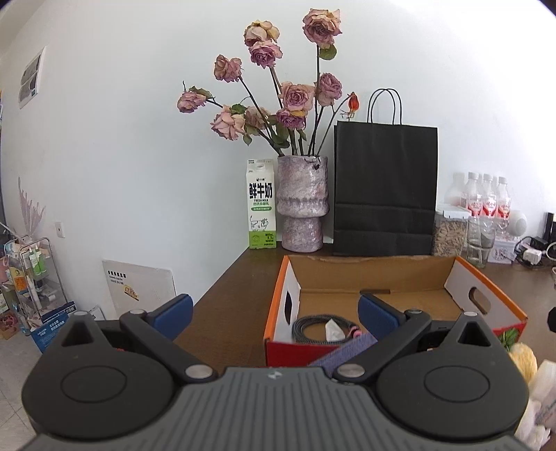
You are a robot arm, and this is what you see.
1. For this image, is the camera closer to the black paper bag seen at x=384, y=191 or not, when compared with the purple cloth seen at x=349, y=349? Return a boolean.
false
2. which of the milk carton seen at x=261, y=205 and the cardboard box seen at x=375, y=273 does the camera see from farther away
milk carton
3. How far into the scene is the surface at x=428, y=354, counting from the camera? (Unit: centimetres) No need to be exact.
6
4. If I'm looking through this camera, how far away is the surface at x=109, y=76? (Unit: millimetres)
758
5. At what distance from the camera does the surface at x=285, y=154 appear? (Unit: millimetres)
641
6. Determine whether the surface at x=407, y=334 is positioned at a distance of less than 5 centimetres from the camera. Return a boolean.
false
